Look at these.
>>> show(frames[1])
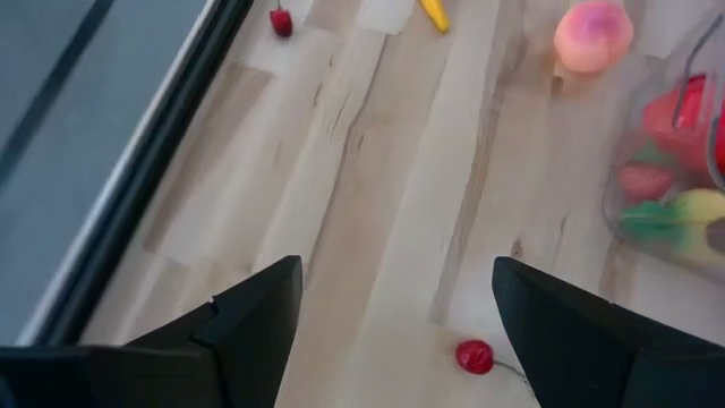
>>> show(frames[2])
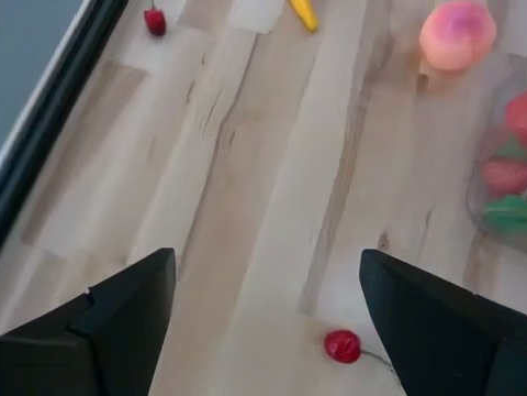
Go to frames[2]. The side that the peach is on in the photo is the right.
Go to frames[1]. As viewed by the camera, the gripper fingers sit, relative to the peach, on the left.
